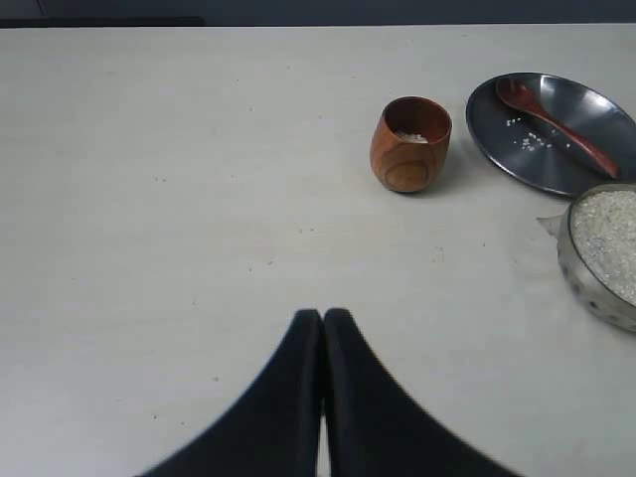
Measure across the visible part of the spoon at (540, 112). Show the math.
Physical span ≈ 17.2 cm
Edge pixels: (497, 80), (619, 172)
Apparent span = √((619 − 497)² + (172 − 80)²) = 153 px
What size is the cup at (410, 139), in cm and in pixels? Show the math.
Physical span ≈ 9.4 cm
Edge pixels: (399, 192), (420, 98)
Apparent span = √((420 − 399)² + (192 − 98)²) = 96 px
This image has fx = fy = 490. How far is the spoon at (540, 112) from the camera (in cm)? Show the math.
Depth = focal length × physical span / apparent span = 490 × 17.2 / 153 = 55.1 cm
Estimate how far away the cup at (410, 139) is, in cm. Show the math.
Depth = focal length × physical span / apparent span = 490 × 9.4 / 96 = 48.0 cm
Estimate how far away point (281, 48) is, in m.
0.638
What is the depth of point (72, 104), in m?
0.551
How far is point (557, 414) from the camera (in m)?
0.382
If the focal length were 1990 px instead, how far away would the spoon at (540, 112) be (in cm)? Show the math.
Depth = focal length × physical span / apparent span = 1990 × 17.2 / 153 = 223.7 cm
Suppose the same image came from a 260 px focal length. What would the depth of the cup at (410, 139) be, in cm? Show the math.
Depth = focal length × physical span / apparent span = 260 × 9.4 / 96 = 25.5 cm
